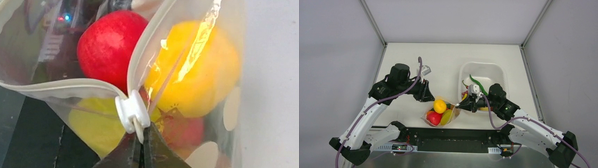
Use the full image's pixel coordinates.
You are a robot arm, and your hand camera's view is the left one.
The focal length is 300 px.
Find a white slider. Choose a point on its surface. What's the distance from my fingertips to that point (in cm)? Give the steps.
Where the fingertips would meet: at (142, 128), depth ~ 14.9 cm
White slider: at (132, 112), depth ~ 12.3 cm
Ahead = object depth - fingertip depth = 12.3 - 14.9 = -2.6 cm
Right of the fingertips ~ -0.4 cm
Down from the fingertips ~ -1.0 cm
Distance = sqrt(ahead**2 + right**2 + down**2) = sqrt((-2.6)**2 + (-0.4)**2 + (-1.0)**2) = 2.8 cm
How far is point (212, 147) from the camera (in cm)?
19.6
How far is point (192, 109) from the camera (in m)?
0.179
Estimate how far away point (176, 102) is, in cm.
17.2
